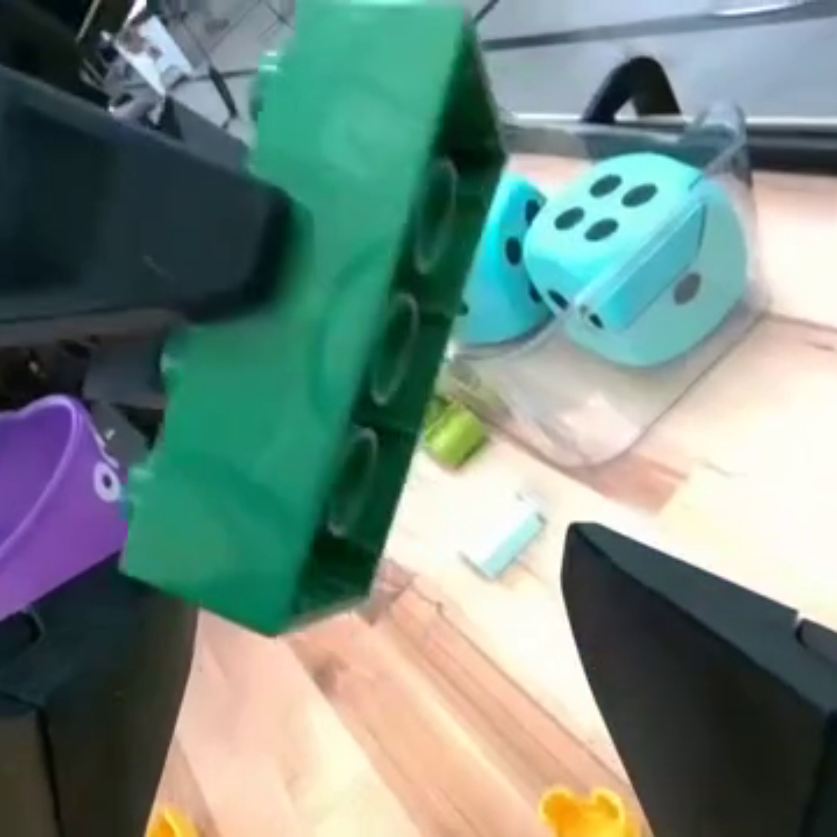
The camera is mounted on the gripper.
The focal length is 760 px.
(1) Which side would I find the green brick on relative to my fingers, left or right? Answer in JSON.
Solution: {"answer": "left"}
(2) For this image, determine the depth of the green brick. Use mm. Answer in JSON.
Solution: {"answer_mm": 75}
